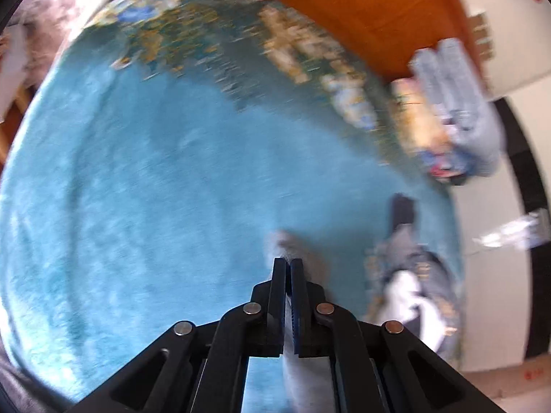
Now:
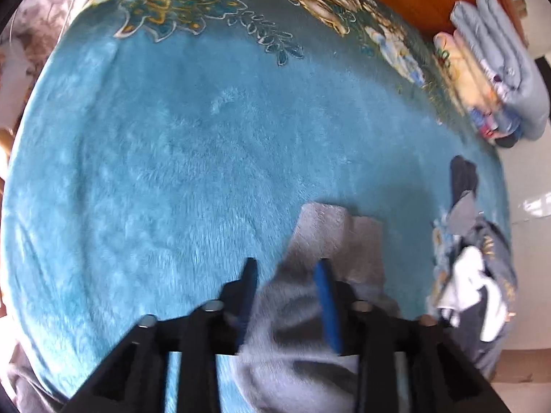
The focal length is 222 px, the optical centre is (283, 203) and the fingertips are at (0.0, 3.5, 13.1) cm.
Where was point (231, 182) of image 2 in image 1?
[191, 203]
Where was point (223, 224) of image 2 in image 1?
[183, 234]
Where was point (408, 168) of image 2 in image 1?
[345, 203]
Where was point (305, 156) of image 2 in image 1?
[250, 188]
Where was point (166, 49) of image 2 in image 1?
[153, 87]
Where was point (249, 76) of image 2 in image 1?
[214, 119]
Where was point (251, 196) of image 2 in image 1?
[205, 215]
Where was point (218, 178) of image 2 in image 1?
[182, 199]
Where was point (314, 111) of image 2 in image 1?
[263, 152]
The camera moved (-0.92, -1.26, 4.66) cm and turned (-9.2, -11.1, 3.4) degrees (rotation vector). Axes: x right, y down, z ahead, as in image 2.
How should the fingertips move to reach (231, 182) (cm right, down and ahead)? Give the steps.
Same point in image 1: (191, 203)
Lens distortion: too large to triangulate
Estimated depth ≈ 14.9 cm
Right of the camera = (x − centre x) × depth ÷ focal length = (231 − 283) × 14.9 ÷ 222 = -3.5 cm
Down from the camera = (y − centre y) × depth ÷ focal length = (182 − 203) × 14.9 ÷ 222 = -1.4 cm
Offset = (right, down, depth) − fingertips = (-3.5, -1.4, 14.9) − (0.0, 3.5, 13.1) = (-3.5, -4.9, 1.8) cm
Would closing now pinch that exact spot? no
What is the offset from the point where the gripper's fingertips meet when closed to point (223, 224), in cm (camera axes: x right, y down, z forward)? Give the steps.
Same point in image 1: (183, 234)
Lens distortion: too large to triangulate
Estimated depth ≈ 14.1 cm
Right of the camera = (x − centre x) × depth ÷ focal length = (223 − 283) × 14.1 ÷ 222 = -3.8 cm
Down from the camera = (y − centre y) × depth ÷ focal length = (224 − 203) × 14.1 ÷ 222 = 1.3 cm
Offset = (right, down, depth) − fingertips = (-3.8, 1.3, 14.1) − (0.0, 3.5, 13.1) = (-3.8, -2.2, 1.0) cm
Would closing now pinch that exact spot? no
